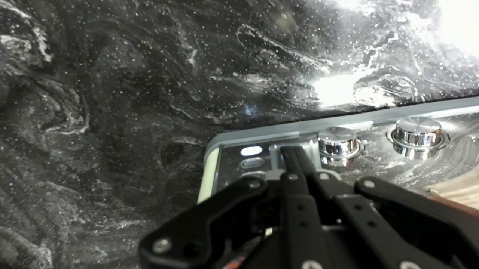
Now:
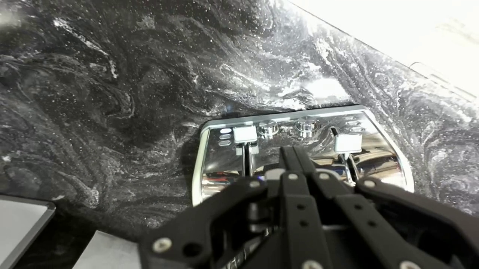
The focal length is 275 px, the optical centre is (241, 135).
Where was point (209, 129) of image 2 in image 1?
[220, 148]
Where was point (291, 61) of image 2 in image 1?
[375, 11]
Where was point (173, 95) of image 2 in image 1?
[154, 90]
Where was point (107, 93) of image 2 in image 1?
[39, 91]
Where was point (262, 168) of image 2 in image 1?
hidden
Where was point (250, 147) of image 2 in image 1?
hidden
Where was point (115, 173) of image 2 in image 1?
[72, 222]
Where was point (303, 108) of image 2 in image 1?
[390, 104]
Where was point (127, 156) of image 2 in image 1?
[87, 196]
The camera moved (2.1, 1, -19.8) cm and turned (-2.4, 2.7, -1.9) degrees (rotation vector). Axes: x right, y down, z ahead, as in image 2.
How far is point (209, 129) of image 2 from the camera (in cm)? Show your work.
Same point in image 1: (220, 148)
Lens distortion: small
Corrected for the turn = (220, 148) rotated by (2.4, -2.7, 1.9) degrees = (207, 136)
Shift in y = 136 - 129 = 7 px, too small to triangulate
Estimated depth: about 42.1 cm
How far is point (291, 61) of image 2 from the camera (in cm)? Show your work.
Same point in image 1: (375, 11)
Lens distortion: small
Corrected for the turn = (375, 11) rotated by (2.4, -2.7, 1.9) degrees = (366, 4)
Shift in x = 366 - 291 = 75 px
Pixels from centre = 366 - 241 = 125 px
Depth = (focal length * move right - pixels from centre * move ahead) / shift = (275 * 2.1 - 125 * (-19.8)) / 75 = (577.5 - (-2475)) / 75 = 3052.5 / 75 = 40.7 cm
